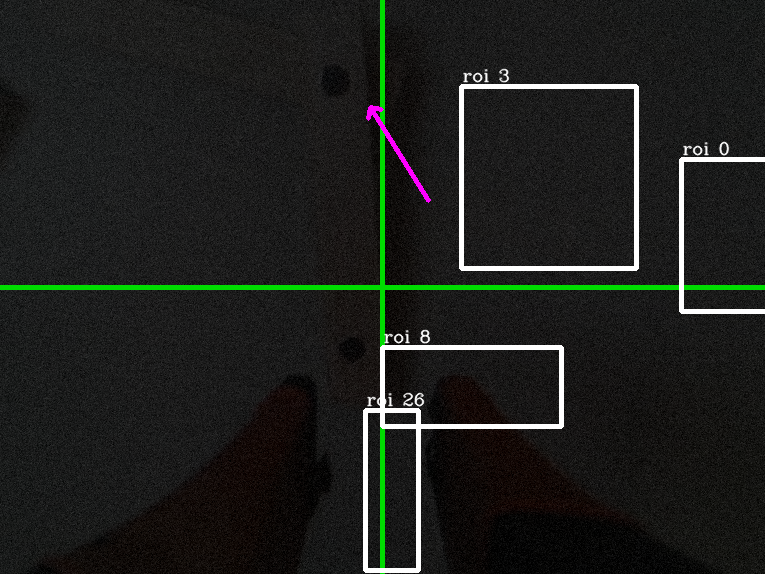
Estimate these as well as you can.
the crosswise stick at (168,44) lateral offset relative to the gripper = Left by 0.058 meters
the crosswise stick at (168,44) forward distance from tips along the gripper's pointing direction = 0.075 meters
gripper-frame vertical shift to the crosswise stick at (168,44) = Up by 0.071 meters
